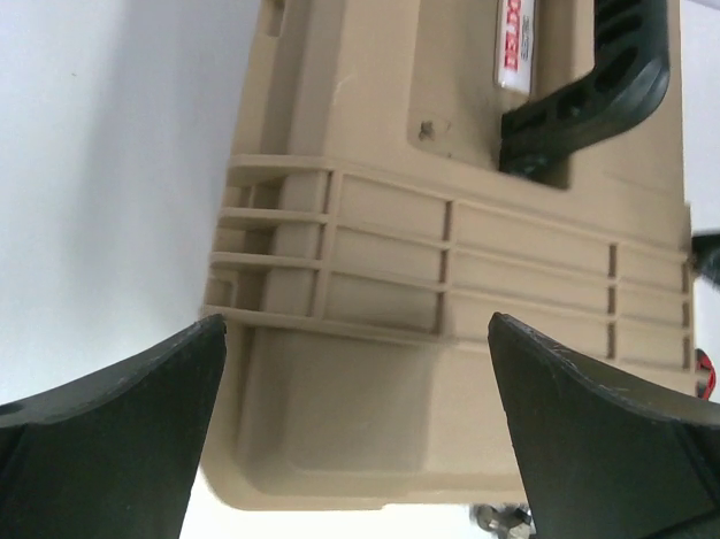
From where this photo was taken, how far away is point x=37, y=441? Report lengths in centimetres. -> Approx. 6.3 centimetres
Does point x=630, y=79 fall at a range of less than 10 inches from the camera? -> Yep
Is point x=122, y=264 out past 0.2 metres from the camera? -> Yep
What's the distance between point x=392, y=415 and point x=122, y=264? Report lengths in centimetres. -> Approx. 24.5 centimetres
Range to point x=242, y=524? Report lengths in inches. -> Approx. 12.7 inches
